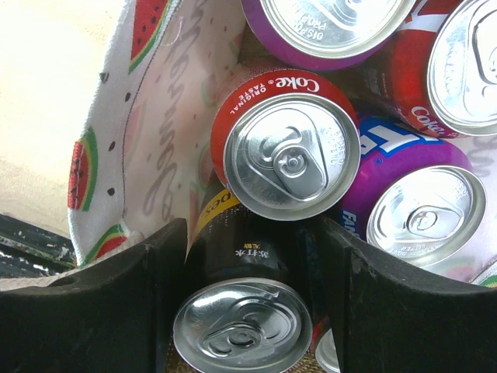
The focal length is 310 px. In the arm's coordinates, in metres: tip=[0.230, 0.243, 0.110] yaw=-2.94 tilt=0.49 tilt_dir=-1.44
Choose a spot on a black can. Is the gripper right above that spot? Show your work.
Black can: pixel (242, 327)
Spot straight below the gripper: (251, 223)
Gap right in the image ≈ -0.005 m
Gap up in the image ≈ -0.017 m
Image right, in the arm's axes = (cos(yaw), sin(yaw)) = (cos(-2.94), sin(-2.94)) = (-0.980, -0.200)
Image up, in the arm's axes = (-sin(yaw), cos(yaw)) = (0.200, -0.980)
Move = gap right · image right + gap up · image up = -0.005 · (-0.980, -0.200) + (-0.017) · (0.200, -0.980) = (0.001, 0.018) m
Goal = tip + move = (0.230, 0.243) + (0.001, 0.018) = (0.231, 0.261) m
Distance to move = √(0.001² + 0.018²) = 0.018 m
Lined up (within 0.02 m)? 0.018 < 0.02, so yes
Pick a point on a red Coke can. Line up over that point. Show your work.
Red Coke can: pixel (291, 155)
Spot straight below the gripper: (251, 223)
Gap right in the image ≈ 0.015 m
Gap up in the image ≈ 0.040 m
Image right, in the arm's axes = (cos(yaw), sin(yaw)) = (cos(-2.94), sin(-2.94)) = (-0.980, -0.200)
Image up, in the arm's axes = (-sin(yaw), cos(yaw)) = (0.200, -0.980)
Move = gap right · image right + gap up · image up = 0.015 · (-0.980, -0.200) + 0.040 · (0.200, -0.980) = (-0.007, -0.042) m
Goal = tip + move = (0.230, 0.243) + (-0.007, -0.042) = (0.223, 0.201) m
Distance to move = √((-0.007)² + (-0.042)²) = 0.043 m
Lined up to begin with (within 0.02 m)? 0.043 ≥ 0.02, so no
